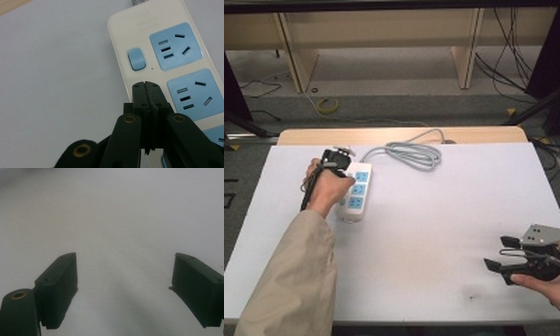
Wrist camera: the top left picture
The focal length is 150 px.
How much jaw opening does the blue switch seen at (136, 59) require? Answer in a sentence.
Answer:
The width across the blue switch seen at (136, 59) works out to 0.4 inches.
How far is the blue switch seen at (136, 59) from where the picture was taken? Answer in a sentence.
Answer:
Seen from the camera, the blue switch seen at (136, 59) lies at a depth of 4.9 inches.
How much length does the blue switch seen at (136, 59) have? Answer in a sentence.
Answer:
From one end to the other, the blue switch seen at (136, 59) is roughly 0.8 inches.
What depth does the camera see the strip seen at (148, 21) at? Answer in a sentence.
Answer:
Looking through the camera, the strip seen at (148, 21) is about 5.1 inches away.
